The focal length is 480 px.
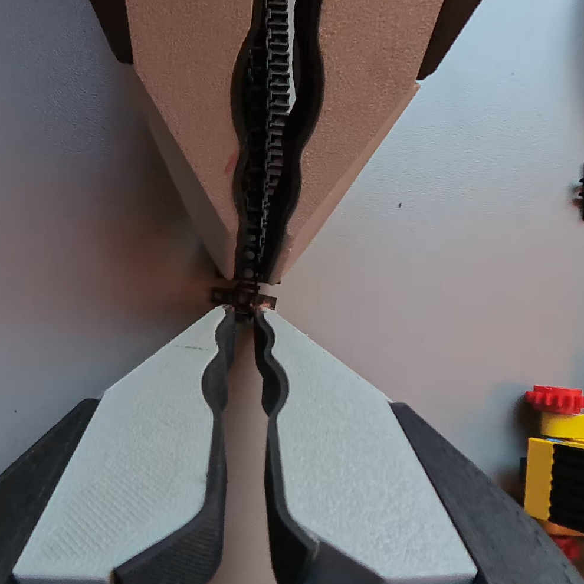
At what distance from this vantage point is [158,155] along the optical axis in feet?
0.515

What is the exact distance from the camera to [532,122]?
18.8 centimetres

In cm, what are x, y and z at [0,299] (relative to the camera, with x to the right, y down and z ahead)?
(-9.1, 0.3, 14.0)

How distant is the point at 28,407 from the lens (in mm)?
137

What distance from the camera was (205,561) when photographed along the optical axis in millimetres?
66

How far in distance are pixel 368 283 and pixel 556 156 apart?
0.275ft

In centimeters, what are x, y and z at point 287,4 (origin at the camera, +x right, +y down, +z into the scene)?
(-0.3, -9.3, 17.2)

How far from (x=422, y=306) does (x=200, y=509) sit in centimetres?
12.1

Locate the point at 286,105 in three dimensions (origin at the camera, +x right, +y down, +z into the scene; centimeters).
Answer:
(-0.3, -5.6, 15.7)

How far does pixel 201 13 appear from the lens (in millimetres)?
96

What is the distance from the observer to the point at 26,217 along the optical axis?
14.5 centimetres

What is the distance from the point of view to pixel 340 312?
0.164 meters

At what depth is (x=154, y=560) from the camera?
0.196ft

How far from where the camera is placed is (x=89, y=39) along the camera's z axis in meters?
0.157

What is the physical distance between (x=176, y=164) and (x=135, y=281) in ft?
0.163
